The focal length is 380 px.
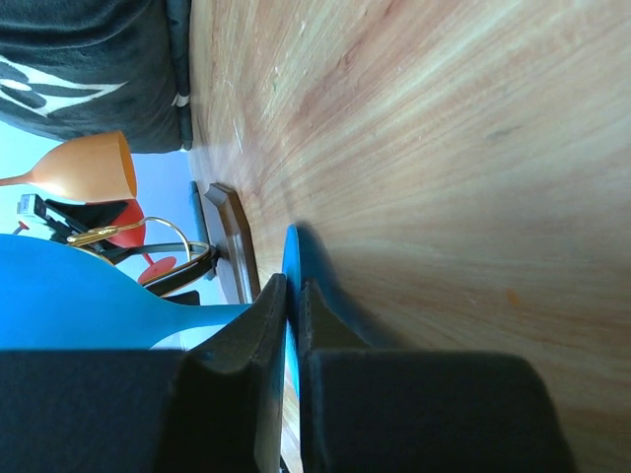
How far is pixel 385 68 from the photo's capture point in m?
0.085

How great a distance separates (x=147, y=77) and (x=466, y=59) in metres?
0.444

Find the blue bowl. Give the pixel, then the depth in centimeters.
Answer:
(59, 297), 15.3 centimeters

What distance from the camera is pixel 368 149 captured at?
10.0cm

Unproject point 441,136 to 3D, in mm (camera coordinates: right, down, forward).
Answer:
(24, -19, 73)

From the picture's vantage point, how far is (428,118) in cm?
7.5

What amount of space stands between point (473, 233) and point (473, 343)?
23mm

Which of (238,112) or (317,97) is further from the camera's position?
(238,112)

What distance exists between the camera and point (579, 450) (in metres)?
0.029

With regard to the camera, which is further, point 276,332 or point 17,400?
point 276,332

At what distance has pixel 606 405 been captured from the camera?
5.2 cm

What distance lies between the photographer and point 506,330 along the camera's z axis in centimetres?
6.7

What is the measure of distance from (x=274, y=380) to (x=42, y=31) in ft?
1.140

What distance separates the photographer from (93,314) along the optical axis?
0.508ft

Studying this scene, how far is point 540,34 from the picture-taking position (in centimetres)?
5.0

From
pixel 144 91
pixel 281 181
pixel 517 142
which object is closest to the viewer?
pixel 517 142

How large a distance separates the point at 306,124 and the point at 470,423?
12.2 centimetres

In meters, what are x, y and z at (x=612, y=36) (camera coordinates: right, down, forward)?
(0.034, -0.022, 0.043)
